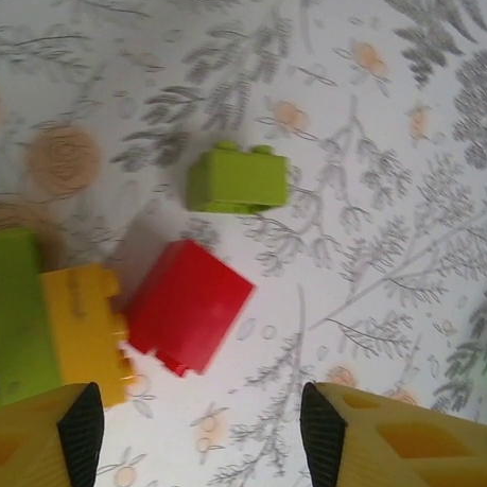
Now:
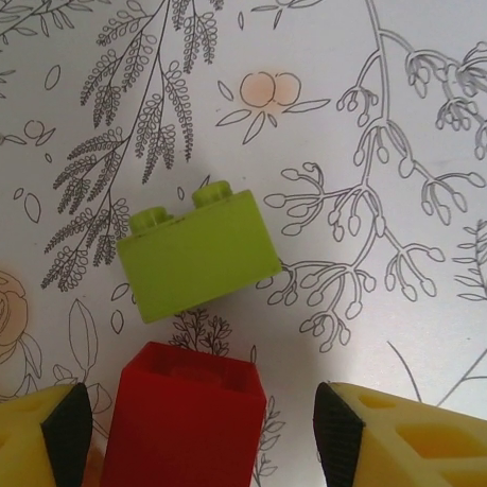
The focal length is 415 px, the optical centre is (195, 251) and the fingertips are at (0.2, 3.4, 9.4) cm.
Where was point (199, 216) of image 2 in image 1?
[258, 157]
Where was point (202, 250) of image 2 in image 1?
[254, 176]
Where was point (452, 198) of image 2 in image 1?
[354, 221]
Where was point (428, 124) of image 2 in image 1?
[357, 177]
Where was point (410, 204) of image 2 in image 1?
[334, 214]
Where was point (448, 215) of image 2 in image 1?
[349, 229]
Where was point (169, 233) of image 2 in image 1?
[241, 159]
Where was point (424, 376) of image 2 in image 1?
[309, 310]
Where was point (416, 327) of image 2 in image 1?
[314, 282]
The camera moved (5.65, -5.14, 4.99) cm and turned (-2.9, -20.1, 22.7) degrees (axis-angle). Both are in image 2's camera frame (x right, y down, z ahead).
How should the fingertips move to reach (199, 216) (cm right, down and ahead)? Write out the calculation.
Same point in image 1: (258, 157)
Lens distortion: small
Corrected for the turn = (258, 157) rotated by (2.9, 20.1, -22.7) degrees = (367, 73)
Disparity in x = 367 - 199 = 168 px
Pixels from centre = 367 - 195 = 172 px
Depth = (focal length · move right - pixels from centre · move ahead) / disparity = (415 · 5.65 - 172 · 4.99) / 168 = (2344.75 - 858.28) / 168 = 1486.47 / 168 = 8.8 cm
Right of the camera = (x - centre x) · depth / focal length = (199 - 195) · 8.8 / 415 = 0.1 cm
Down from the camera = (y - centre y) · depth / focal length = (216 - 251) · 8.8 / 415 = -0.7 cm
From the fingertips = (right, down, depth) - fingertips = (0.1, -0.7, 8.8) - (0.2, 3.4, 9.4) = (-0.1, -4.1, -0.6) cm
Between the fingers? no
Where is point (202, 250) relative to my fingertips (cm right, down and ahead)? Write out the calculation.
Same point in image 1: (254, 176)
Lens distortion: small
Corrected for the turn = (254, 176) rotated by (2.9, 20.1, -22.7) degrees = (370, 95)
Disparity in x = 370 - 202 = 168 px
Pixels from centre = 370 - 195 = 175 px
Depth = (focal length · move right - pixels from centre · move ahead) / disparity = (415 · 5.65 - 175 · 4.99) / 168 = (2344.75 - 873.25) / 168 = 1471.5 / 168 = 8.8 cm
Right of the camera = (x - centre x) · depth / focal length = (202 - 195) · 8.8 / 415 = 0.1 cm
Down from the camera = (y - centre y) · depth / focal length = (250 - 251) · 8.8 / 415 = 0.0 cm
From the fingertips = (right, down, depth) - fingertips = (0.1, 0.0, 8.8) - (0.2, 3.4, 9.4) = (-0.1, -3.4, -0.6) cm
Between the fingers? no
